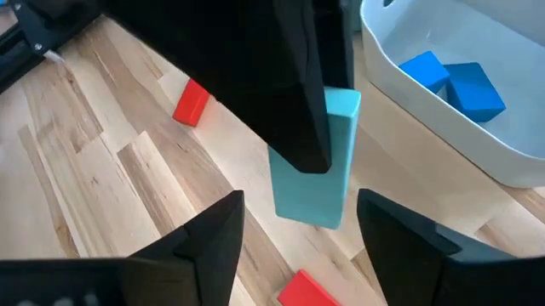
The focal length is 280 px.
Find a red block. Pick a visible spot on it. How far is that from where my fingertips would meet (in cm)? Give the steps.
Where the fingertips would meet: pixel (305, 200), depth ~ 10.9 cm
Red block: pixel (192, 103), depth ~ 30.2 cm
Ahead = object depth - fingertip depth = 30.2 - 10.9 = 19.3 cm
Right of the fingertips ~ -10.5 cm
Down from the fingertips ~ -7.4 cm
Straight-line distance = sqrt(ahead**2 + right**2 + down**2) = sqrt(19.3**2 + (-10.5)**2 + (-7.4)**2) = 23.2 cm
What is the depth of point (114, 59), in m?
0.371
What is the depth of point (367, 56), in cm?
24.4
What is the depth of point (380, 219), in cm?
8.5
